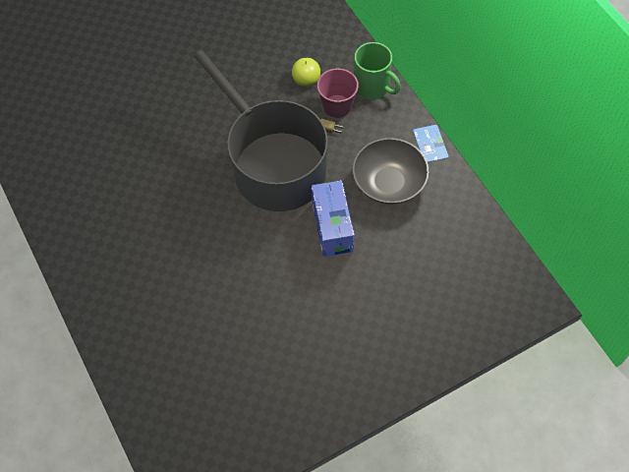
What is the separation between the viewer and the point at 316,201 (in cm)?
181.5

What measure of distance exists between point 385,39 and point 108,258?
1402 mm

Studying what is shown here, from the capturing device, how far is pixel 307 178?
5.926ft

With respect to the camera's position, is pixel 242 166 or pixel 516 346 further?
pixel 242 166

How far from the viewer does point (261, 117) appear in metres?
1.91

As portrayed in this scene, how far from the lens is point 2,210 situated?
2739 millimetres

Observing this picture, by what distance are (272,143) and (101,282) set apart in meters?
0.47

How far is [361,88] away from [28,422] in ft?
4.15

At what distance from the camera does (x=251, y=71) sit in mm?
2058

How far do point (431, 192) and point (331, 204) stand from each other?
232 millimetres

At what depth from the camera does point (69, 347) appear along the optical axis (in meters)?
2.53

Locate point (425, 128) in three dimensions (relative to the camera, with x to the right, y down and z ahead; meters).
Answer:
(0.239, -0.232, 1.979)

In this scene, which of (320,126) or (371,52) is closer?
(320,126)

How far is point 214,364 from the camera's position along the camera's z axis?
1738 millimetres

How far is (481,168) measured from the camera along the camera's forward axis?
8.831ft

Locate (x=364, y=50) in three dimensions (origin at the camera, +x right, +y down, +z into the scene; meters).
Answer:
(0.107, -0.401, 1.982)
